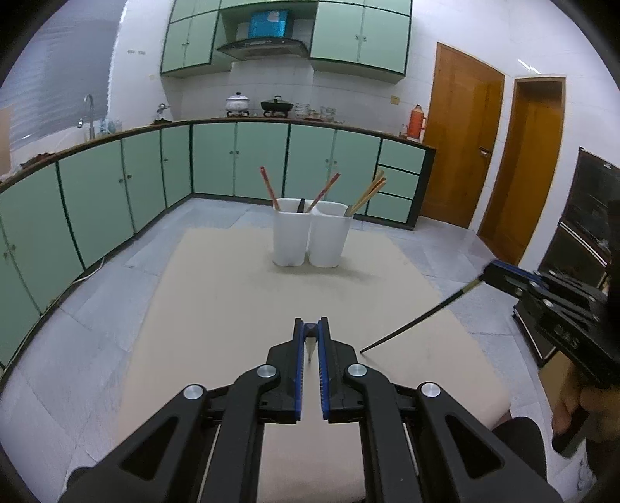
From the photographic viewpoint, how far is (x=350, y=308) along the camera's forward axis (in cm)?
40.5

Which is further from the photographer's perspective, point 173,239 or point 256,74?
point 256,74

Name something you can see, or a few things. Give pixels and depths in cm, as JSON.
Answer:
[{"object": "white twin holder", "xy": [311, 235], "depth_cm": 46.0}, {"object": "beige table", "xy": [216, 309], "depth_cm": 36.3}]

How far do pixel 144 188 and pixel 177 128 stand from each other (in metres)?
0.626

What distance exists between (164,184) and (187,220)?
14.97 inches

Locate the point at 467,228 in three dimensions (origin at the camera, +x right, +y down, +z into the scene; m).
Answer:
(1.915, -0.421, 2.401)

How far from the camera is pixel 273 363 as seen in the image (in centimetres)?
9.0

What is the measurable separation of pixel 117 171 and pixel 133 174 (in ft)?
0.555

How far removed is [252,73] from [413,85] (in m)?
1.617

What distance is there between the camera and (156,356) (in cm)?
26.6

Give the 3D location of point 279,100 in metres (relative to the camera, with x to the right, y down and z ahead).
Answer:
(-0.260, -1.424, 1.720)

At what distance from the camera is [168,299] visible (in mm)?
359

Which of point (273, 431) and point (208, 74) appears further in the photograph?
point (208, 74)

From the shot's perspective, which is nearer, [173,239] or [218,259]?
[218,259]

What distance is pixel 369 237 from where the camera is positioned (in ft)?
2.090

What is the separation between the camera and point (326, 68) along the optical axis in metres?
1.617

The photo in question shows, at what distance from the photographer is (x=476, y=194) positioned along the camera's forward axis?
2.159 m

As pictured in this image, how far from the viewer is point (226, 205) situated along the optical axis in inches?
78.93
